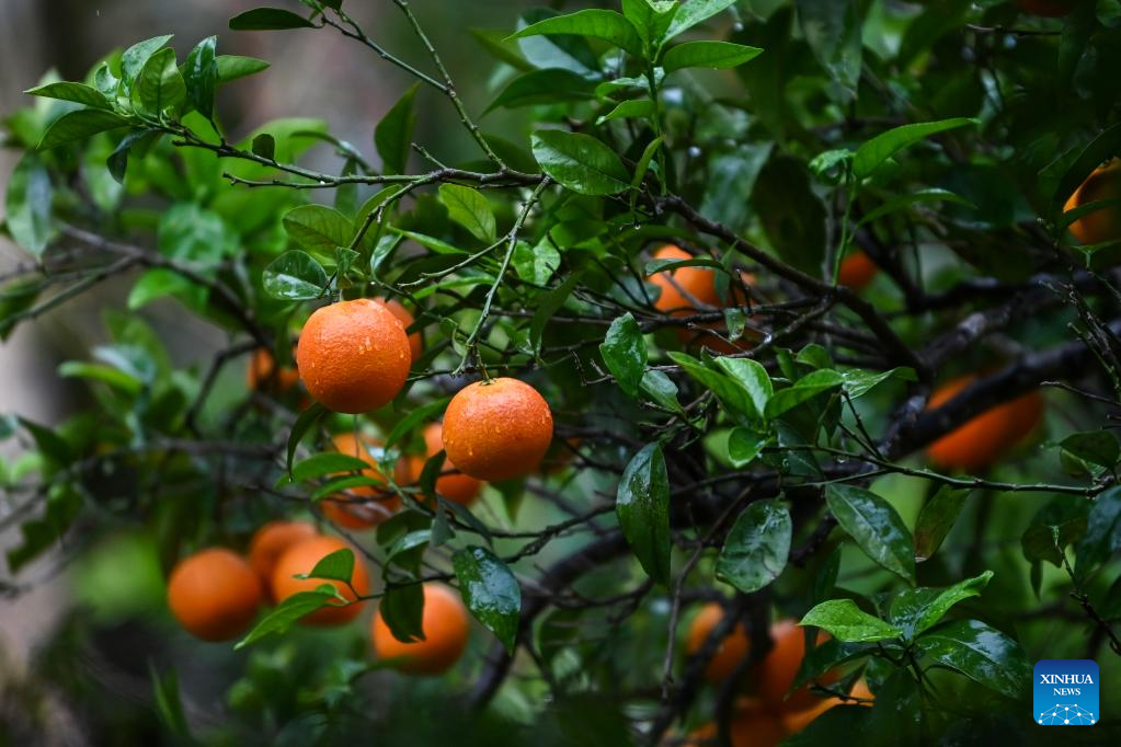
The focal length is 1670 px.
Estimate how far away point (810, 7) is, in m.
0.970
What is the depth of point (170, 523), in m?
1.252
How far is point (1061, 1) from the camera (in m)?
0.894
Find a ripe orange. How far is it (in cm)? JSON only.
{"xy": [982, 429], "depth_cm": 115.7}
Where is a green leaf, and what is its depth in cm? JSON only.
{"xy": [647, 510], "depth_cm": 83.7}
